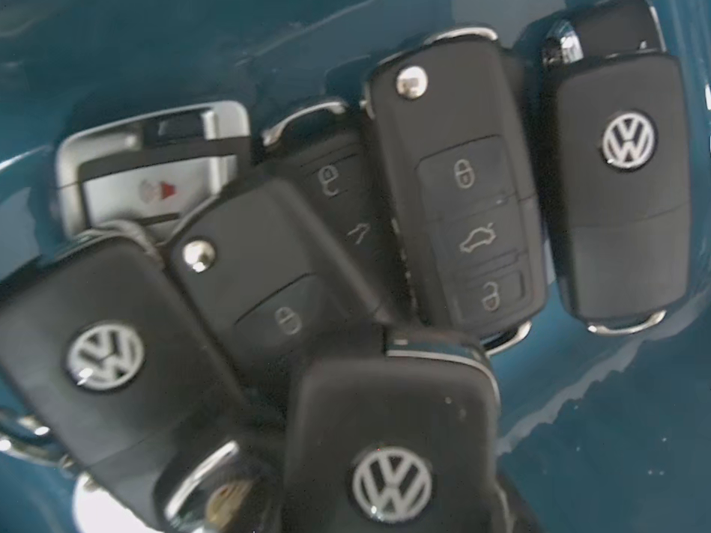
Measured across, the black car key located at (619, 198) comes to 3.2 cm.
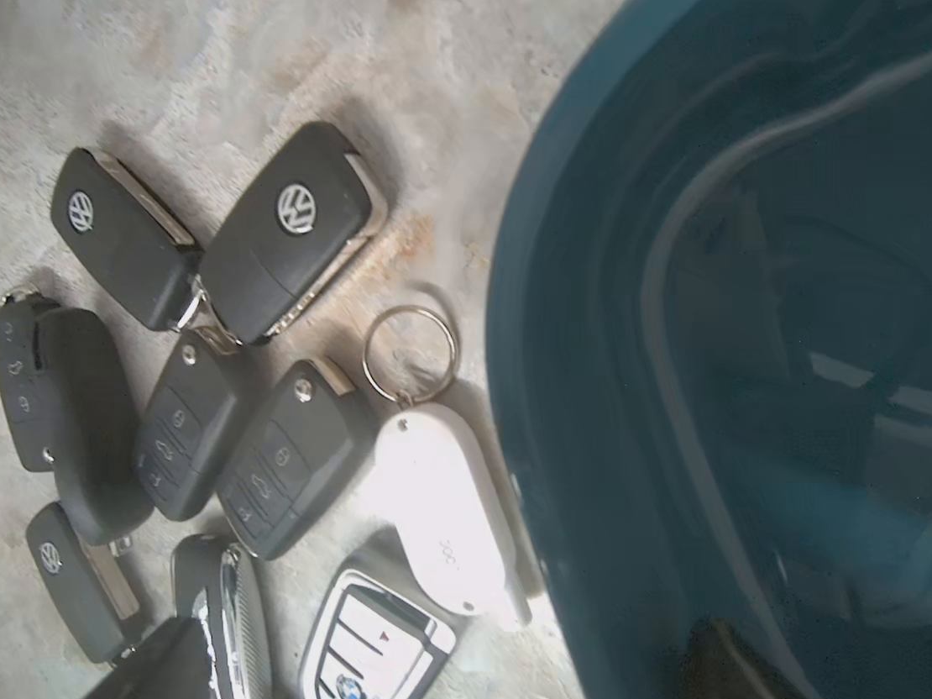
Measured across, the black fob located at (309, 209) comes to 3.6 cm.
